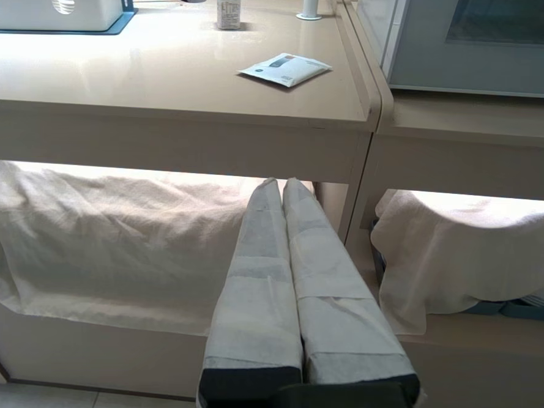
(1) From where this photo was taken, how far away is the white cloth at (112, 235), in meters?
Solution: The depth is 0.833 m.
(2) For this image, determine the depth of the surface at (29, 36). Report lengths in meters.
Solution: Looks like 0.731 m.
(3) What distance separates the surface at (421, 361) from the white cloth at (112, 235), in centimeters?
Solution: I get 73.8 cm.
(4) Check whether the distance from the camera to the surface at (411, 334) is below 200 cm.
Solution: Yep.
